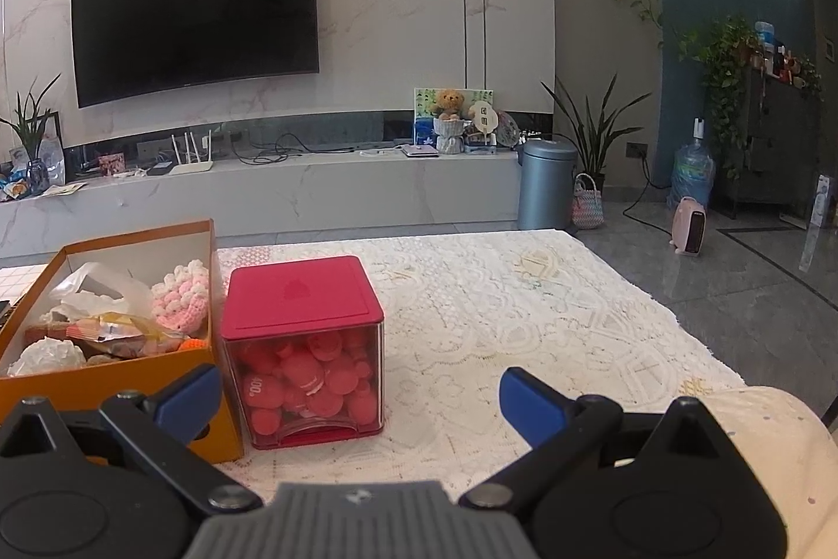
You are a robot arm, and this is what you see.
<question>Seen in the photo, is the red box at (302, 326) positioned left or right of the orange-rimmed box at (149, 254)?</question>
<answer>Right.</answer>
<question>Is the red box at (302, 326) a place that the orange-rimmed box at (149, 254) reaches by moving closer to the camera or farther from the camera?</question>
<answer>Closer.</answer>
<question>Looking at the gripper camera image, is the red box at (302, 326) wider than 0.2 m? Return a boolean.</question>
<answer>False</answer>
